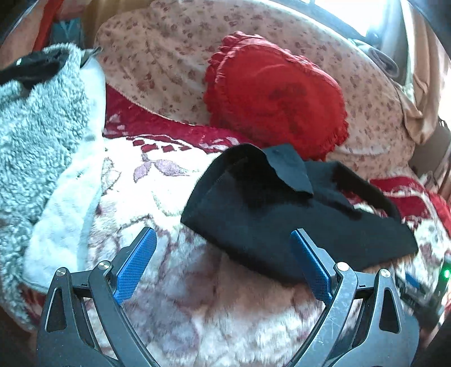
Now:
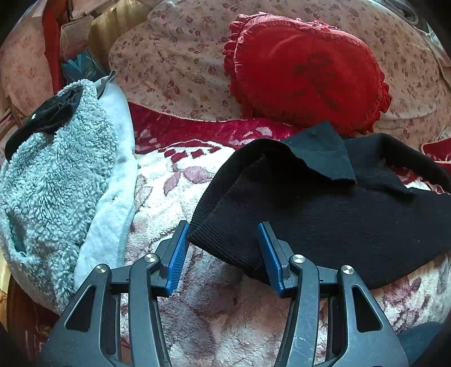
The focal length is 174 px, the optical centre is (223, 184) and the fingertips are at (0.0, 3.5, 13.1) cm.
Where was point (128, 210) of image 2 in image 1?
[96, 190]
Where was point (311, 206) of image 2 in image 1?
[276, 210]
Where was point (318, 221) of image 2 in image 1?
[283, 222]
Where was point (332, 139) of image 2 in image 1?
[295, 158]
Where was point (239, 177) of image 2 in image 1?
[224, 173]
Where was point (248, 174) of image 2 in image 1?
[231, 172]
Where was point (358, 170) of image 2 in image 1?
[314, 187]
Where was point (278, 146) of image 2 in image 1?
[258, 152]
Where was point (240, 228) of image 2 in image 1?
[222, 221]
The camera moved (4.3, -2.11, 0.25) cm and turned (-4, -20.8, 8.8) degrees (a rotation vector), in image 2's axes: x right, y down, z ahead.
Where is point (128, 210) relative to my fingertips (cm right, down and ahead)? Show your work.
In image 1: (96, 190)
Lens distortion: too large to triangulate
Estimated depth ≈ 19.6 cm
Right of the camera ≈ -12.0 cm
Down from the camera ≈ 3.2 cm
From the fingertips = (right, down, depth) - fingertips = (-12.0, 3.2, 19.6) - (0.0, 3.5, 13.1) = (-12.0, -0.3, 6.5) cm
Between the fingers? no
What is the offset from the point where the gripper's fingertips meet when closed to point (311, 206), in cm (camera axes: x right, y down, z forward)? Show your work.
In image 1: (276, 210)
Lens distortion: too large to triangulate
Estimated depth ≈ 16.2 cm
Right of the camera ≈ 9.1 cm
Down from the camera ≈ 2.2 cm
From the fingertips = (right, down, depth) - fingertips = (9.1, 2.2, 16.2) - (0.0, 3.5, 13.1) = (9.1, -1.3, 3.1) cm
Between the fingers? no
